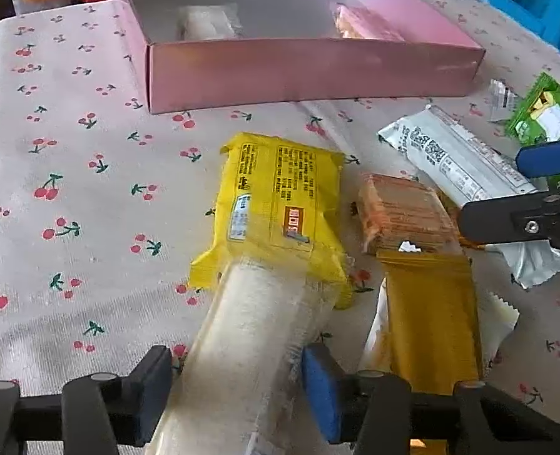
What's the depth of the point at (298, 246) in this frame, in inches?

around 7.3 inches

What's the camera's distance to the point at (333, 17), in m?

around 0.359 metres

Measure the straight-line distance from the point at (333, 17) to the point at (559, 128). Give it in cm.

around 20.0 centimetres

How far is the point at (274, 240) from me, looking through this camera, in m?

around 0.184 metres

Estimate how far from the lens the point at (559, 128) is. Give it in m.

around 0.267 metres

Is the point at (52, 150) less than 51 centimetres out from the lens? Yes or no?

yes

